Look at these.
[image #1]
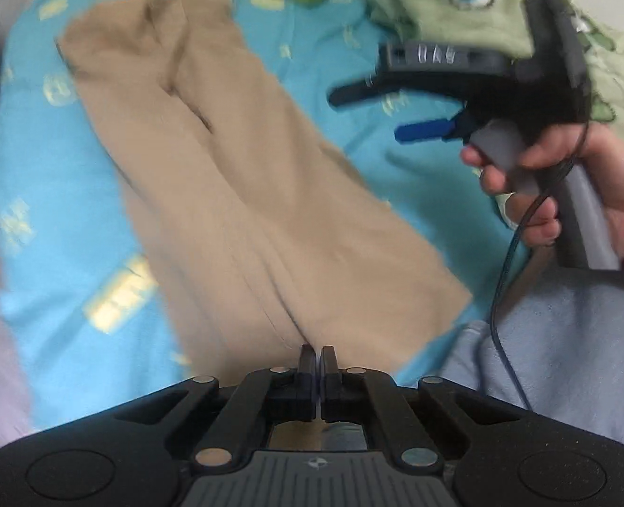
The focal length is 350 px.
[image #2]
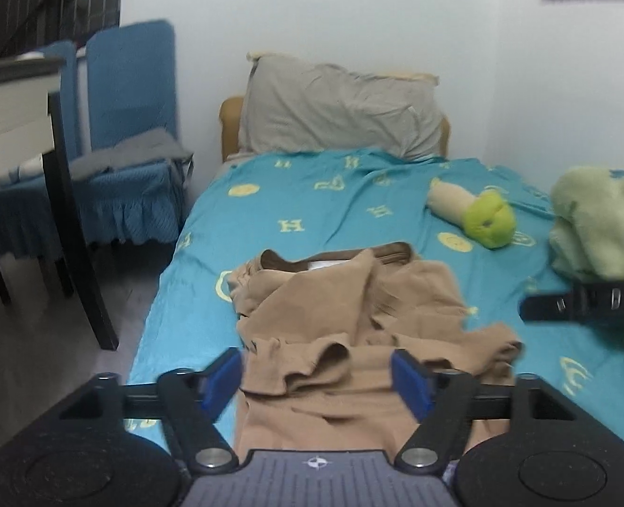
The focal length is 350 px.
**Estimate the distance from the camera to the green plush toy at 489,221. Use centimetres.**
59.4 cm

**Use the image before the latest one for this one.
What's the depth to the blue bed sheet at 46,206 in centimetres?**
27.2 cm

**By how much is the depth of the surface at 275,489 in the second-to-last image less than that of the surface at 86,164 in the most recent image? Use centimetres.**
85.7 cm

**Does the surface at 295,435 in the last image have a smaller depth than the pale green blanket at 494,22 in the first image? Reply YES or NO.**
YES

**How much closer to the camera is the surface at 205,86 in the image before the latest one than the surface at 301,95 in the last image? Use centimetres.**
70.0 cm

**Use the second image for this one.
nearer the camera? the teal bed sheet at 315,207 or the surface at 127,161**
The teal bed sheet at 315,207

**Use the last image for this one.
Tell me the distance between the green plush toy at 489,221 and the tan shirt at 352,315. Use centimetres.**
41.5 cm

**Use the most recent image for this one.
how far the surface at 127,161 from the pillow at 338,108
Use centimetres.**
68.0 cm

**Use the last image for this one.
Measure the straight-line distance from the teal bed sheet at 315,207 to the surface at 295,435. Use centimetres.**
51.6 cm

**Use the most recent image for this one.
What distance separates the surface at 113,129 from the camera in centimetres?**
114.1 cm

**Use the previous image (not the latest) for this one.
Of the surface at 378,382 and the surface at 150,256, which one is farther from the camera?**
The surface at 150,256

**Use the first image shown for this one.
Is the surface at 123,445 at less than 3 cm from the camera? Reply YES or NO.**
NO

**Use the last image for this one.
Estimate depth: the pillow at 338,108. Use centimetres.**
104.8 cm

